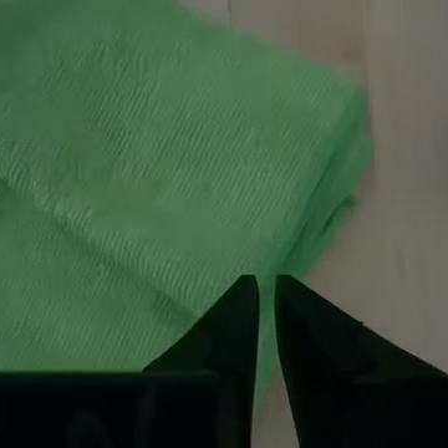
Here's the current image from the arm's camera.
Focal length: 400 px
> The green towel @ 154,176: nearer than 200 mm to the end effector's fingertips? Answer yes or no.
yes
